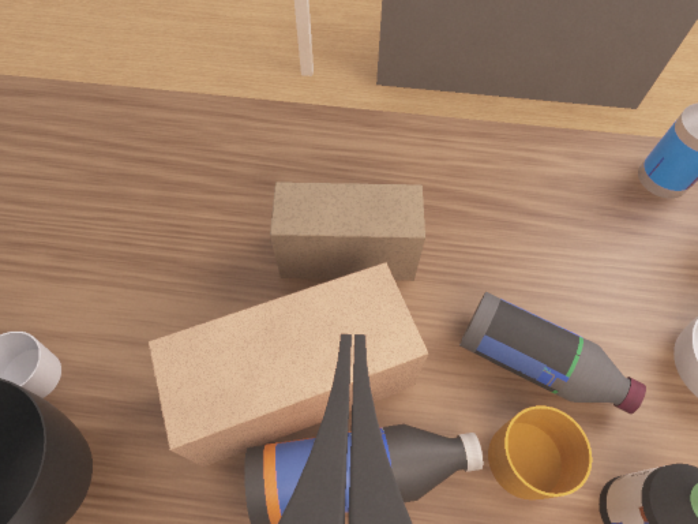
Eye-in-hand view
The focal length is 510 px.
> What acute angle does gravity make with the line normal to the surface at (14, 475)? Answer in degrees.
0°
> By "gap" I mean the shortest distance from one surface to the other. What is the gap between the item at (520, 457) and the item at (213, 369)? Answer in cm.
8 cm
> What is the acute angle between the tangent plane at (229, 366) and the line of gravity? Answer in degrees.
90°
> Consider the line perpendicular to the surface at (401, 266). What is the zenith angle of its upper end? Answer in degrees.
90°
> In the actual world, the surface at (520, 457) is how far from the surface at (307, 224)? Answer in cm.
29 cm
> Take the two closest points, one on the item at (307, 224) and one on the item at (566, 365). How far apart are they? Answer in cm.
7 cm
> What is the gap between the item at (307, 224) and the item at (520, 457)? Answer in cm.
17 cm
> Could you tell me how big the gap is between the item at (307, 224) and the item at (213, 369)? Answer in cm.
3 cm
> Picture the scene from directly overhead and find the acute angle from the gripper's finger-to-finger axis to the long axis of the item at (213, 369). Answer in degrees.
23°
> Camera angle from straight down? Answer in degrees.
28°
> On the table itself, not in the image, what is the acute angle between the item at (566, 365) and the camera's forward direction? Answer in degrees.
62°
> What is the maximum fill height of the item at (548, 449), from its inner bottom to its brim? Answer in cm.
6 cm
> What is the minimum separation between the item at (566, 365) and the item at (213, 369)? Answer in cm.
5 cm
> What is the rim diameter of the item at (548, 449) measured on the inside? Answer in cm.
6 cm
